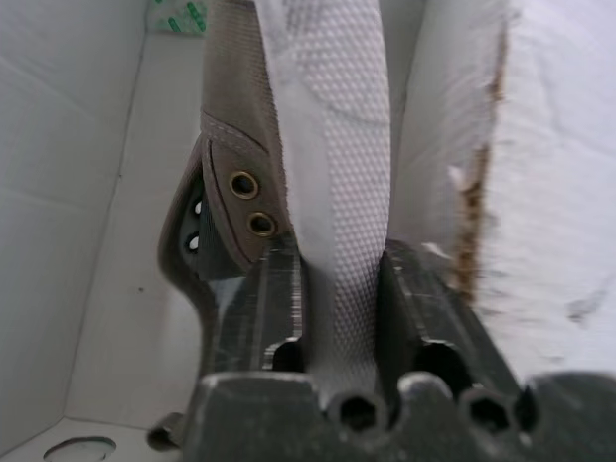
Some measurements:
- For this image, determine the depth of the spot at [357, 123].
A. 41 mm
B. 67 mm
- B
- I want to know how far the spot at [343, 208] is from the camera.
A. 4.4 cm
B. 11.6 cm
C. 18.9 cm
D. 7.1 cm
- D
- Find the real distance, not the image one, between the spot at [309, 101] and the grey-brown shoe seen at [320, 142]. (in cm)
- 0.7 cm
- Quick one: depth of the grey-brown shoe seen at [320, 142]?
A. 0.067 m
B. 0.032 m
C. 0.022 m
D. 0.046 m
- A
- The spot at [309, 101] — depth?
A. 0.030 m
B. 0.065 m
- B
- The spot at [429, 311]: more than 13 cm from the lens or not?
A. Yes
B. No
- B
